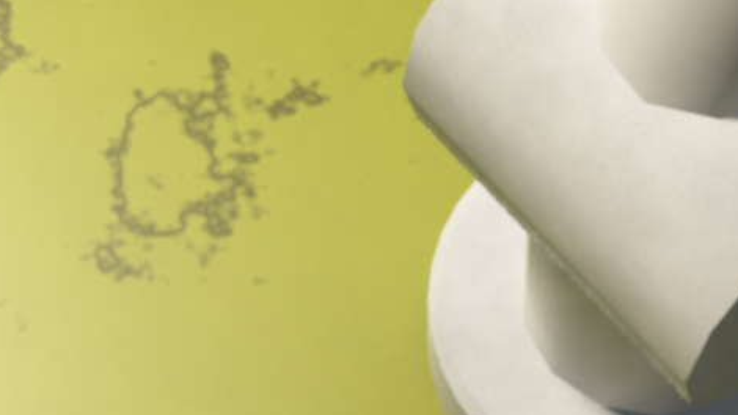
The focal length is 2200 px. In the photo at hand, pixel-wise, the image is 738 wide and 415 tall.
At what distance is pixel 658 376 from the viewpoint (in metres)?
0.663

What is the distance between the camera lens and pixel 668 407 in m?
0.684

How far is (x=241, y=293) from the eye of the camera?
75.0 cm

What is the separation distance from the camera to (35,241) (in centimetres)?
76.1

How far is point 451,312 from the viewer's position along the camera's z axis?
707mm

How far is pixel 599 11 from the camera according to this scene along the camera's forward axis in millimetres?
567

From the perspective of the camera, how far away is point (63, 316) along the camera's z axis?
74.7 cm

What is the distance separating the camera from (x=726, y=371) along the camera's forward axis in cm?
59.3
